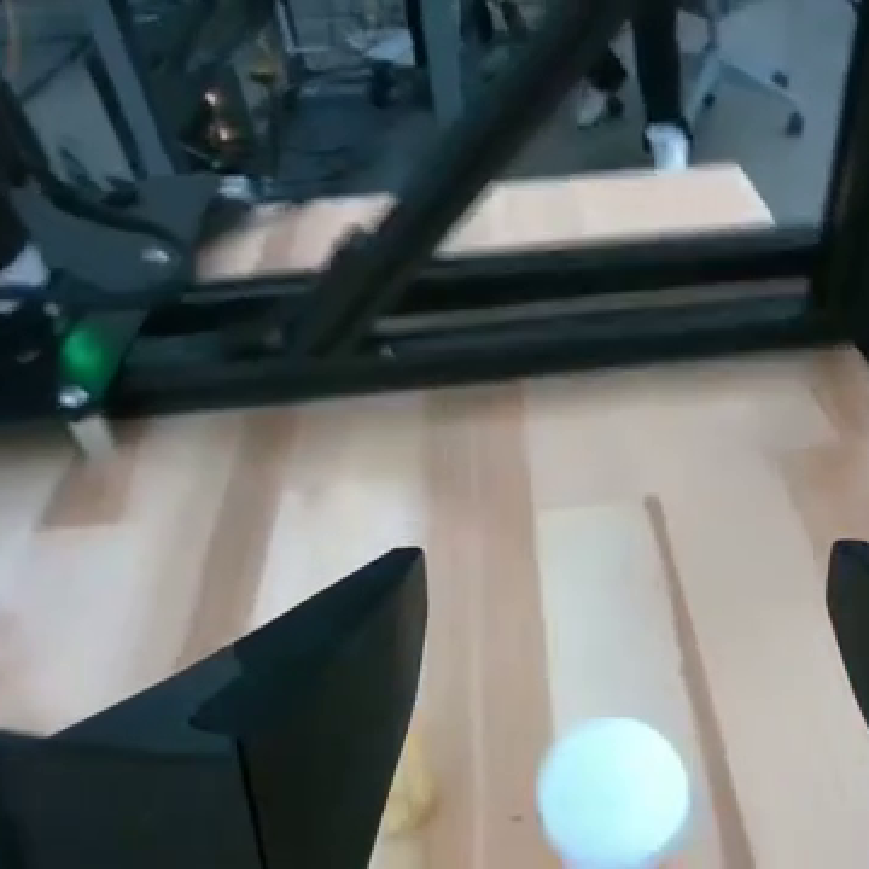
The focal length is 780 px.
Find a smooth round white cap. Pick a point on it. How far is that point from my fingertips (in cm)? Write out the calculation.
Where the fingertips would meet: at (622, 578), depth: about 11.0 cm
Smooth round white cap: at (609, 776), depth: about 13.8 cm
Forward = object depth - fingertip depth = 13.8 - 11.0 = 2.8 cm
Right of the fingertips: about 0.0 cm
Down from the fingertips: about 4.0 cm
Distance = sqrt(forward^2 + right^2 + down^2) = sqrt(2.8^2 + 0.0^2 + 4.0^2) = 4.9 cm
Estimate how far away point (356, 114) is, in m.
2.266
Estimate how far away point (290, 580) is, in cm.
25.4
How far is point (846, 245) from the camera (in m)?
0.309
